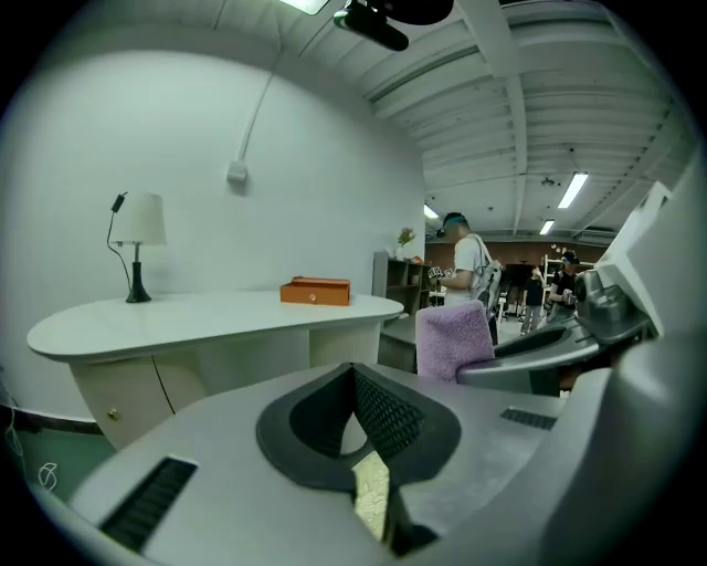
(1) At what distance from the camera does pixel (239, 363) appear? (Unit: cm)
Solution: It's 72.0cm away.
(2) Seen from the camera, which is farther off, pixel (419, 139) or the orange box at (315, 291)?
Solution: Pixel (419, 139).
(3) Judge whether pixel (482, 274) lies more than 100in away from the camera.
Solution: No
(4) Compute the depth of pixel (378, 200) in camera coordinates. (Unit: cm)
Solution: 128.9cm, roughly.
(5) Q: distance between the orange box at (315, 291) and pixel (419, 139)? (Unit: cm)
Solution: Just about 231.4cm.
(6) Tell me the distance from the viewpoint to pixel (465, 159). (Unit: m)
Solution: The camera is 1.749m from pixel (465, 159).
